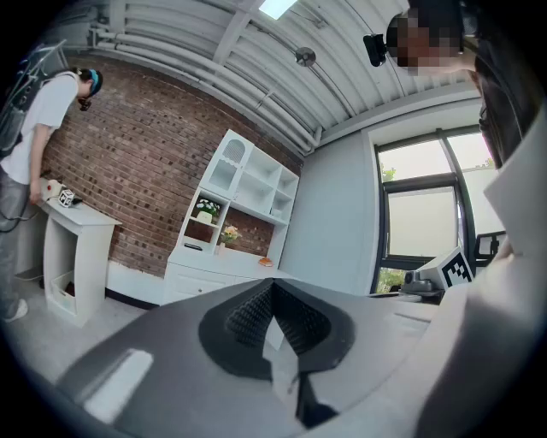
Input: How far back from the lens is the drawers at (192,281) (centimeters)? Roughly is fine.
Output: about 59cm
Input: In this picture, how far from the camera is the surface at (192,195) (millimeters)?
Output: about 1173mm
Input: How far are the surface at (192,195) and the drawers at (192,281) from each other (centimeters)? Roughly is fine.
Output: about 90cm
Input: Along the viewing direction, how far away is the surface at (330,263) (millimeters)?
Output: about 1250mm
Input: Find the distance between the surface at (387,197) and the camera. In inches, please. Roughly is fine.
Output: about 49in
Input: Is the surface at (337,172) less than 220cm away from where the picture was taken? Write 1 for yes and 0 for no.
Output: 1
